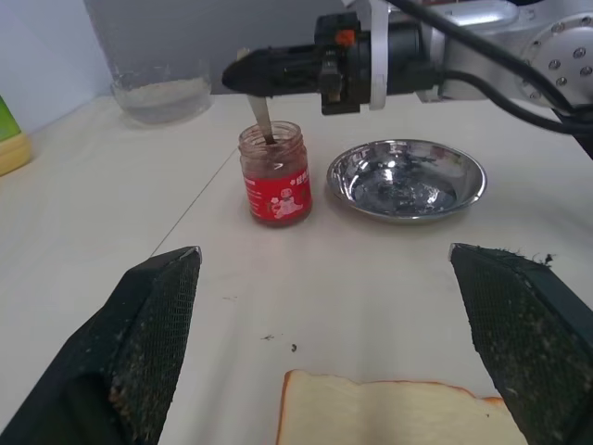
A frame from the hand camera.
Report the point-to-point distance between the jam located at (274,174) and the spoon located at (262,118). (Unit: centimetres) 4.5
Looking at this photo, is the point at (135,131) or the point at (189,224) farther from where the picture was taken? point at (135,131)
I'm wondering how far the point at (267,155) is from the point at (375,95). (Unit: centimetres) 9.6
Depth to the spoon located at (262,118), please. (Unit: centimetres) 28.7
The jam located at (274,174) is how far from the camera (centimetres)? 29.1
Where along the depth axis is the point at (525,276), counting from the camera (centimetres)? 7.2
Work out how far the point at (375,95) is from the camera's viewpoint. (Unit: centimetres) 22.7
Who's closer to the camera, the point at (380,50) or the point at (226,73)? point at (380,50)
